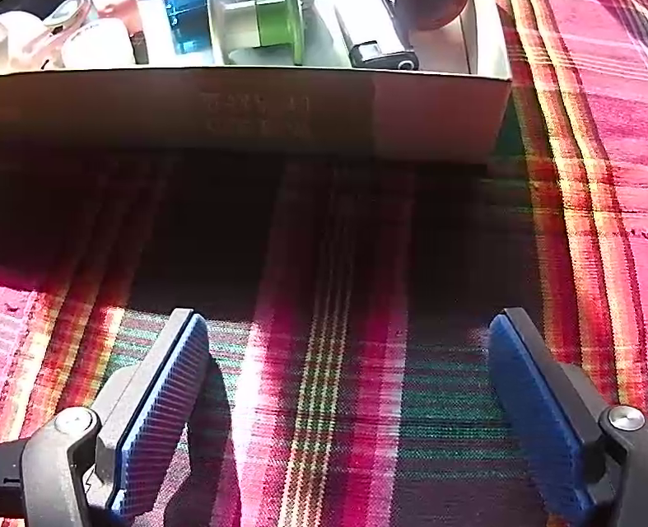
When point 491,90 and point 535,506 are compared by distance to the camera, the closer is point 535,506.
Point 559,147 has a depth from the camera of 15 cm.
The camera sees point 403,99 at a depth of 13 cm.
